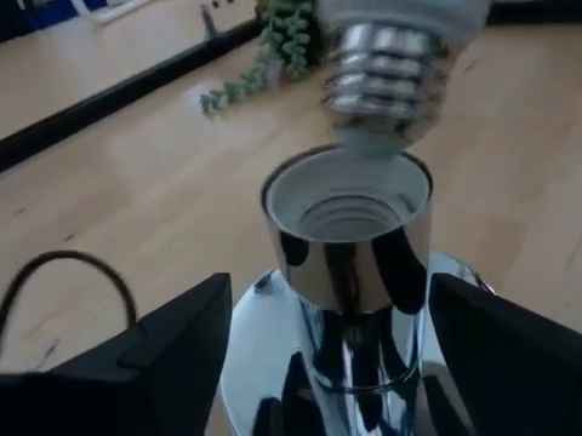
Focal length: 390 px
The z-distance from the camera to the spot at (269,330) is 142 millimetres.
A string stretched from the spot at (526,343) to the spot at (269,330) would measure 91 millimetres.
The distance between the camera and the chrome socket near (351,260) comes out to 83 millimetres.
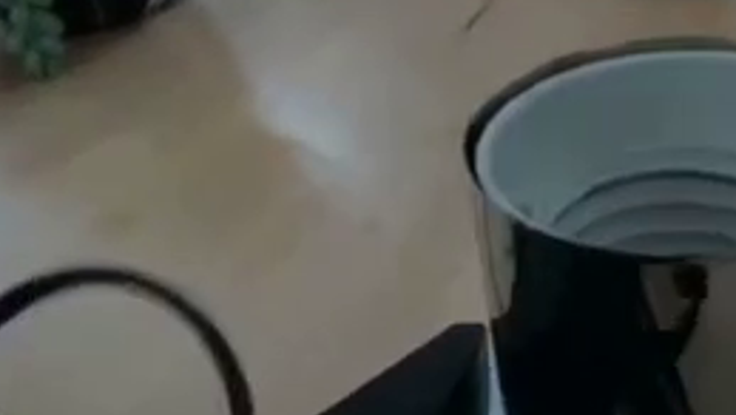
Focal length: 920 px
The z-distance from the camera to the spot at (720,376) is 74 millimetres.
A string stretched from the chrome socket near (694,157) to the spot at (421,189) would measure 142 millimetres.
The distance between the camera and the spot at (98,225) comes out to 247 millimetres.
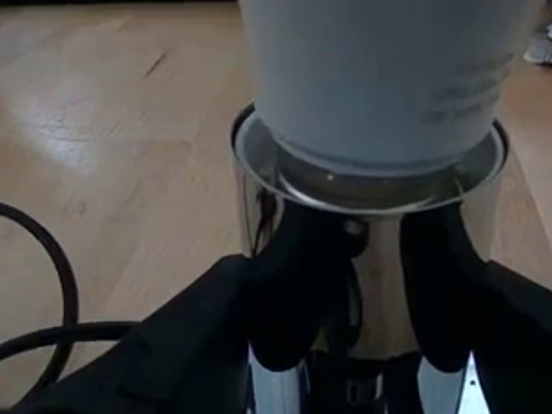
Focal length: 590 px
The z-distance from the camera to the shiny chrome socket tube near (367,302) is 87 millimetres.
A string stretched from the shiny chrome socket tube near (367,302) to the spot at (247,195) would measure 24 millimetres.
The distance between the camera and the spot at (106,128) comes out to 258 millimetres.
